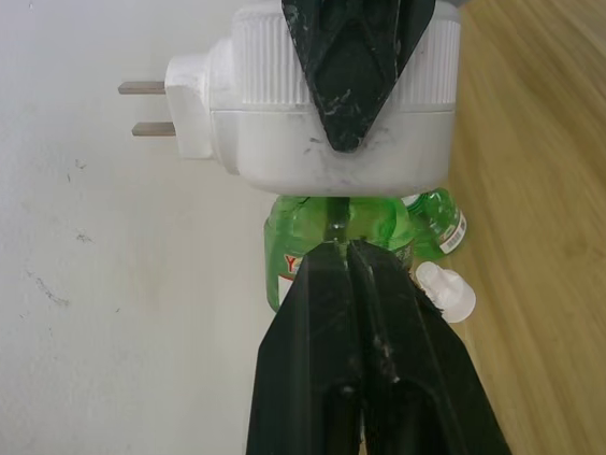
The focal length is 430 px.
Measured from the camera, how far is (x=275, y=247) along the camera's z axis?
111mm

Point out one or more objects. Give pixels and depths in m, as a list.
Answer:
- green liquid bottle (294, 243): 0.105 m

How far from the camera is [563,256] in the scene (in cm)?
29.0

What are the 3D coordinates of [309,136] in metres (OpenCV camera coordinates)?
(0.001, -0.019, 0.088)

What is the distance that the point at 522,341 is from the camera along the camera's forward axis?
28.0cm

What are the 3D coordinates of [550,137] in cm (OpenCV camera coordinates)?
(20.1, -7.3, 33.8)

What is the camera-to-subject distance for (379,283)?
70 mm

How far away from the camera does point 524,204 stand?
12.82 inches

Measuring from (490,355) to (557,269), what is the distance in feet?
0.248

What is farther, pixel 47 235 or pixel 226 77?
pixel 47 235

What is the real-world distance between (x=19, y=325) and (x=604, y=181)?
395 millimetres

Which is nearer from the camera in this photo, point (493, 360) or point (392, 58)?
point (392, 58)

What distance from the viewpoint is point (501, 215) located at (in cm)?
33.4

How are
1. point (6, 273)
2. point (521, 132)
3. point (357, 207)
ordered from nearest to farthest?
point (357, 207), point (6, 273), point (521, 132)

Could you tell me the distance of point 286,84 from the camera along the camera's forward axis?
0.085 metres

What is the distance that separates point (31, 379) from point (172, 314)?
10.7 centimetres

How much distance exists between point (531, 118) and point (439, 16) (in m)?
0.326

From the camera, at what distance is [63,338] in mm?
267
